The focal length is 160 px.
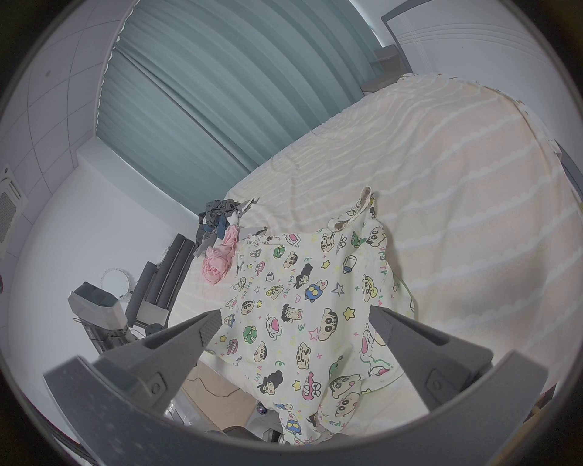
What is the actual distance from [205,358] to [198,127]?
1.930 meters

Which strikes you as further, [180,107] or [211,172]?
[211,172]

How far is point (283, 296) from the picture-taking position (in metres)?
0.368

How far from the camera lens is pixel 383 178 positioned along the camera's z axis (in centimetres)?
36.9

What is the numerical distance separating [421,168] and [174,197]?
306.2 centimetres

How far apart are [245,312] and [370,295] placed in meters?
0.349

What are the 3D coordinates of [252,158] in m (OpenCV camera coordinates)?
(-0.429, -0.818, 1.620)

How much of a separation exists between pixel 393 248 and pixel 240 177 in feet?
6.216

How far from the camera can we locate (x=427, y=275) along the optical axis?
202 millimetres

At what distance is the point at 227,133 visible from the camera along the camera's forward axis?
54.75 inches

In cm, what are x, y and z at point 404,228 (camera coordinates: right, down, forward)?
(22.4, -0.8, 26.9)

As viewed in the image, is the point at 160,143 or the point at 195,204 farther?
the point at 195,204

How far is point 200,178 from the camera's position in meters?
1.912

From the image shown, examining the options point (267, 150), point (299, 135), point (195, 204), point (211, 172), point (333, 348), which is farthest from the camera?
point (195, 204)

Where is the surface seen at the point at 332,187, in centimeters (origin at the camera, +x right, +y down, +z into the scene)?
(13.6, -14.9, 49.8)

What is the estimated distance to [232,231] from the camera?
746 millimetres

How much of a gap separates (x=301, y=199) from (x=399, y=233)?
37.3 centimetres

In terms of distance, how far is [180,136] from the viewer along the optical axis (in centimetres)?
140.5

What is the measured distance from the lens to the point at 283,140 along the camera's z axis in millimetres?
1413

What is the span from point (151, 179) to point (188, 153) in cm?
108.0

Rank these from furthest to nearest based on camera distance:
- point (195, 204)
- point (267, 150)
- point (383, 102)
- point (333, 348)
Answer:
point (195, 204)
point (267, 150)
point (383, 102)
point (333, 348)

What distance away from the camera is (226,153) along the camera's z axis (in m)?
1.574

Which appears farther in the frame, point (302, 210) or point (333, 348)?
point (302, 210)
